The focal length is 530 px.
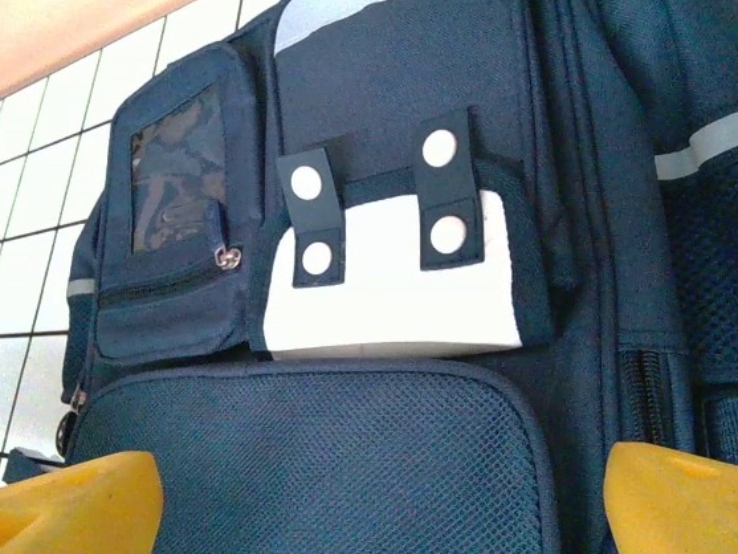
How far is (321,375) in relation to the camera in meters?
0.191

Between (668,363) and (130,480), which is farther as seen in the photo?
(668,363)

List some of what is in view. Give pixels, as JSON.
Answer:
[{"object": "small clear-window pocket", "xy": [175, 184]}]

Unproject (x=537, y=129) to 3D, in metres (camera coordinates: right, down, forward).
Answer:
(0.057, -0.050, 0.177)

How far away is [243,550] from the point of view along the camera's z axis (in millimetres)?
189

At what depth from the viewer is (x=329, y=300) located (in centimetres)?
20.3

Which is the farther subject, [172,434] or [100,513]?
[172,434]

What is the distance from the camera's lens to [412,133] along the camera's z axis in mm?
198

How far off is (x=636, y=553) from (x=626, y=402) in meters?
0.080

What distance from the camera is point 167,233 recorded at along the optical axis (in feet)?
0.883

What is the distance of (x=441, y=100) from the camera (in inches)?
7.59

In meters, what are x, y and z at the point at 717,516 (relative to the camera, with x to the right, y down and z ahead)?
(0.043, 0.030, 0.064)

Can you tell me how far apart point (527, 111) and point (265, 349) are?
13.4 cm

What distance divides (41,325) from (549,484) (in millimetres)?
451

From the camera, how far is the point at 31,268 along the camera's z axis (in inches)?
19.07

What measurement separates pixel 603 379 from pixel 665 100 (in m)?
0.098

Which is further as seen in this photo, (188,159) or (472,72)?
(188,159)

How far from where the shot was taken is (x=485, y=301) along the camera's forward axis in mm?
170
